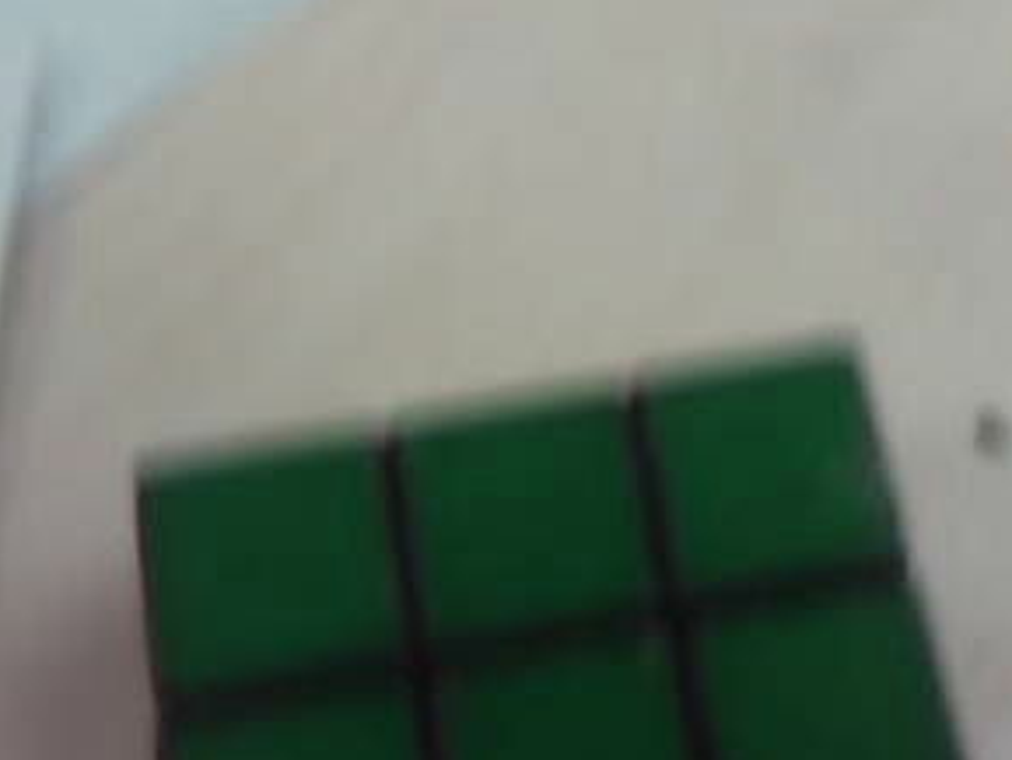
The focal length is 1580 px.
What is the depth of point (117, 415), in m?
0.175
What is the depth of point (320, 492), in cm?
11.8
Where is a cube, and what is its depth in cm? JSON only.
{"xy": [527, 495], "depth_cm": 11.9}
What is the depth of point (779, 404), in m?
0.123
